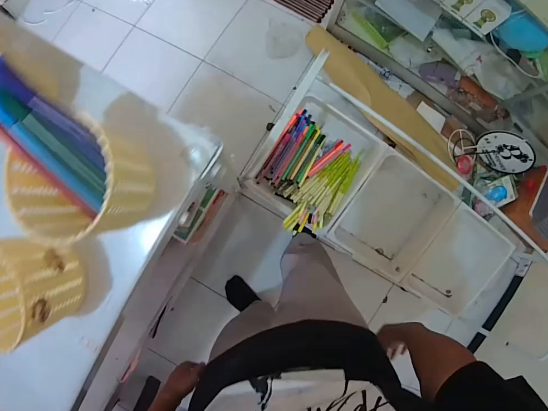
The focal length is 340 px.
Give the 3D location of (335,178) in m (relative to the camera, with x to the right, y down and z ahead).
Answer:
(0.167, -0.073, 0.928)

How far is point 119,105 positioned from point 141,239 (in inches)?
4.70

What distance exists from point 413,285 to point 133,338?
30.81 inches

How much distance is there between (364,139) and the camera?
0.945 m

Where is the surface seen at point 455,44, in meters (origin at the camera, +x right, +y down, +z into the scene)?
(0.634, -0.539, 0.971)

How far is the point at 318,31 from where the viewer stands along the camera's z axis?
1.244m

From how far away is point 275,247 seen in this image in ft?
4.655

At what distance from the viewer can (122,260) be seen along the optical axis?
0.904 ft

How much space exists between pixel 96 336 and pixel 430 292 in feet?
3.237

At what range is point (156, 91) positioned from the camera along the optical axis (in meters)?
1.340

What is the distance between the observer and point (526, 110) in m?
1.210

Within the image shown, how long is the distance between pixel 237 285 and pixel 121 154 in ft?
3.560

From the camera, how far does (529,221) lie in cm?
113.8

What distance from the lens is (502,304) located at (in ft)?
4.351

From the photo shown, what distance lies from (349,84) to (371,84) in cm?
9.0

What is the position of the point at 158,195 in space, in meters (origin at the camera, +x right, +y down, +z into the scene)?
(-0.096, -0.007, 0.275)

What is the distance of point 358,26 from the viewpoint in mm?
1184

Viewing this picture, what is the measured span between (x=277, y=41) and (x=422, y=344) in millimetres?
1199
